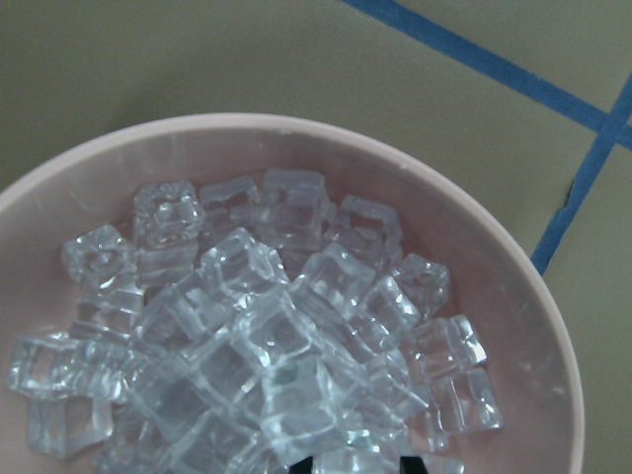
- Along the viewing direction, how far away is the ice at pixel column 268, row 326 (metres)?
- The ice at pixel column 268, row 326 sits about 0.160 m away.
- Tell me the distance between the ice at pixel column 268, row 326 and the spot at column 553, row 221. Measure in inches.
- My estimate is 6.0 in.
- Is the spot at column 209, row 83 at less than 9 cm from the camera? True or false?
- false
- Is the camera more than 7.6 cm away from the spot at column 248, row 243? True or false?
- true
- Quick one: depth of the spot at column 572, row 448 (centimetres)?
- Depth: 13.6 cm.
